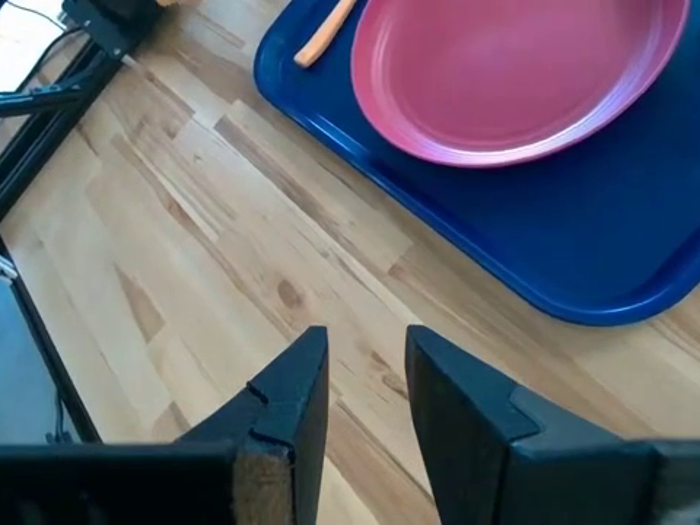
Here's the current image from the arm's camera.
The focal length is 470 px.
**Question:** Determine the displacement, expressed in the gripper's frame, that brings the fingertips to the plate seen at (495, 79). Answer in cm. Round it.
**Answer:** The fingertips will meet the plate seen at (495, 79) after a gripper-frame move of 13 cm to the right, 6 cm up and 33 cm forward.

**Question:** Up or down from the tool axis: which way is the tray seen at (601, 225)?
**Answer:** In the end effector's frame, pointing straight at the tray seen at (601, 225) requires the gripper to move down.

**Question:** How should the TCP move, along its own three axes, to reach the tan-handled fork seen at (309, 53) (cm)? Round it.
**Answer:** That's 3 cm to the left, 9 cm up and 44 cm forward.

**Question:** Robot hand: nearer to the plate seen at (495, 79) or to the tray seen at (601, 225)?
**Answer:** Pretty sure it's the tray.

